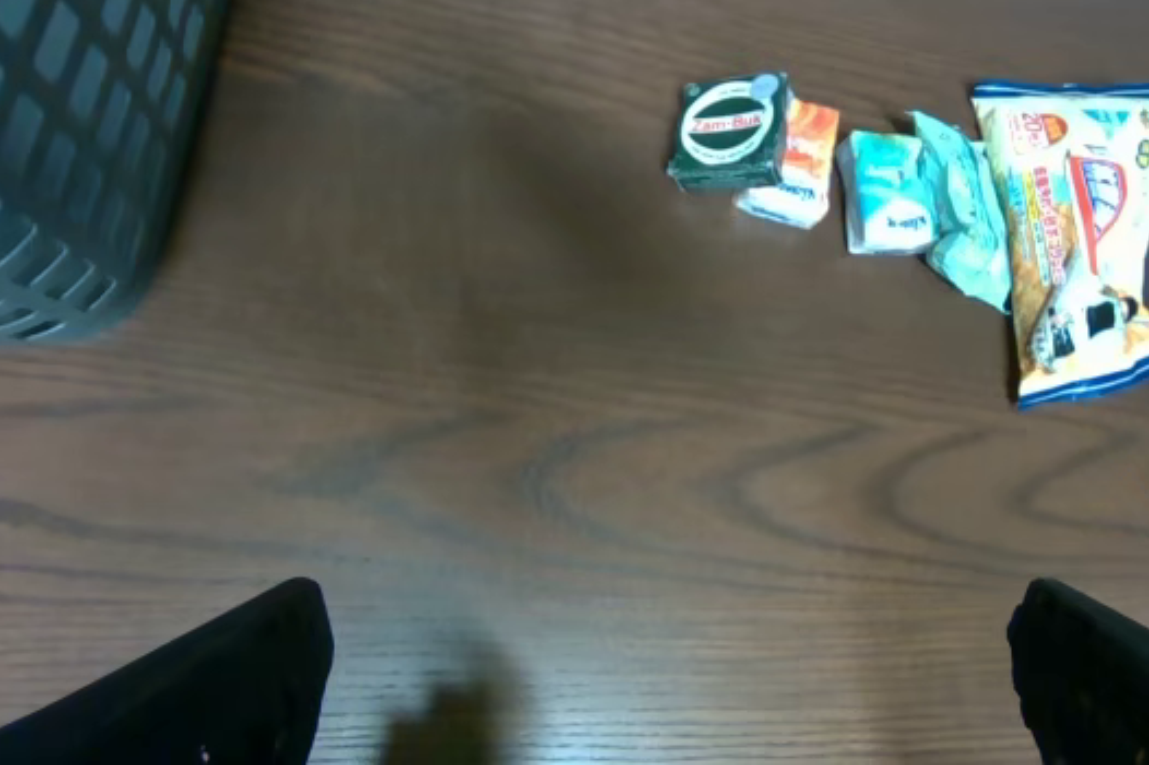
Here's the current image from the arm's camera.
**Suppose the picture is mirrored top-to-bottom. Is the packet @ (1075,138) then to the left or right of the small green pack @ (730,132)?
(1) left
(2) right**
(2) right

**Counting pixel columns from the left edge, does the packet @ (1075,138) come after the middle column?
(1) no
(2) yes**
(2) yes

